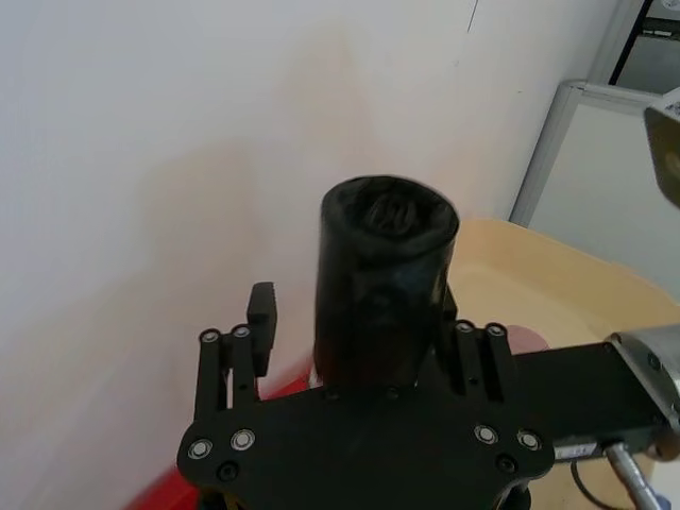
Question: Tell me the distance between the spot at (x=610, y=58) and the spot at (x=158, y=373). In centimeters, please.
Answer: It comes to 104.9 centimeters.

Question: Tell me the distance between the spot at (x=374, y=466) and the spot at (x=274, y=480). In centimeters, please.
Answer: It comes to 2.7 centimeters.

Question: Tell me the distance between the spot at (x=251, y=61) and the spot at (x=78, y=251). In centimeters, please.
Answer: It comes to 12.6 centimeters.

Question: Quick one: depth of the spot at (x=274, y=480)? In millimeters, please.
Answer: The spot at (x=274, y=480) sits about 110 millimeters away.

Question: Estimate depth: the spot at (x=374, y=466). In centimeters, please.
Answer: Roughly 11.4 centimeters.

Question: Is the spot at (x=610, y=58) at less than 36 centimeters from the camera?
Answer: nope

